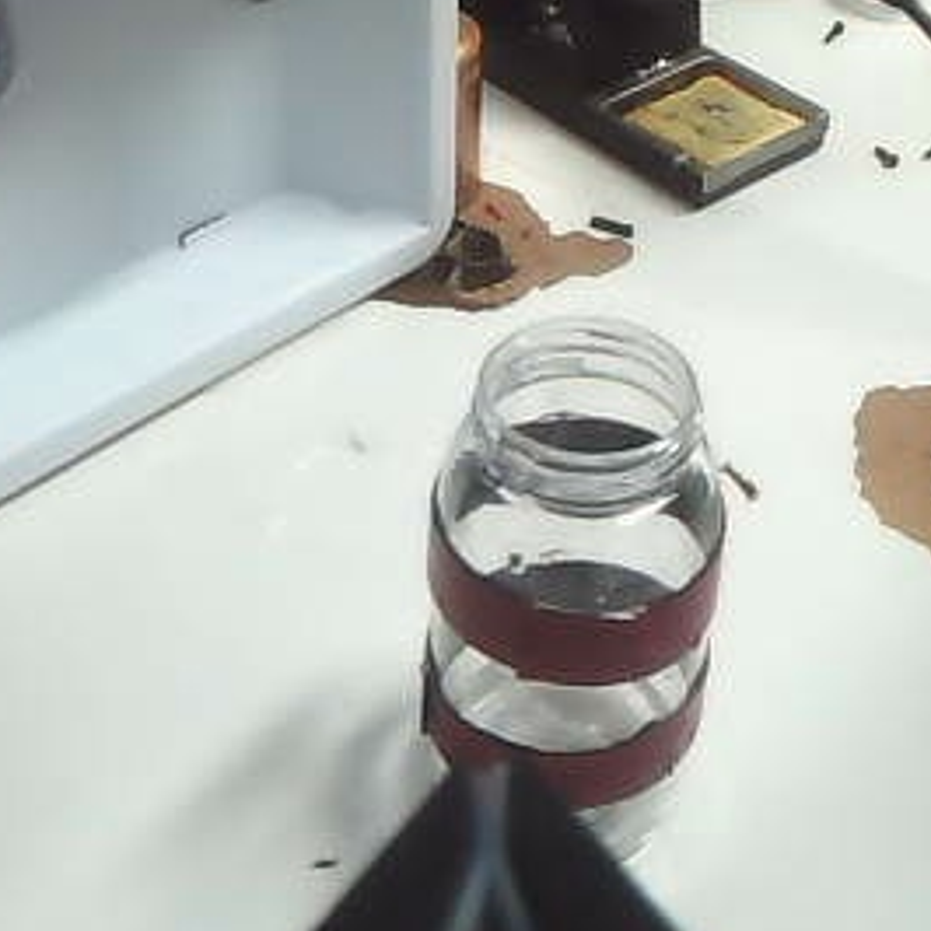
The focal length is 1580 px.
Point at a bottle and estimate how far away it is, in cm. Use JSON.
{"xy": [575, 498], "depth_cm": 29.3}
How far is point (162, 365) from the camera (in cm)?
47.2
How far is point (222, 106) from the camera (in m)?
0.495
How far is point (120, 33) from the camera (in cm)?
45.0
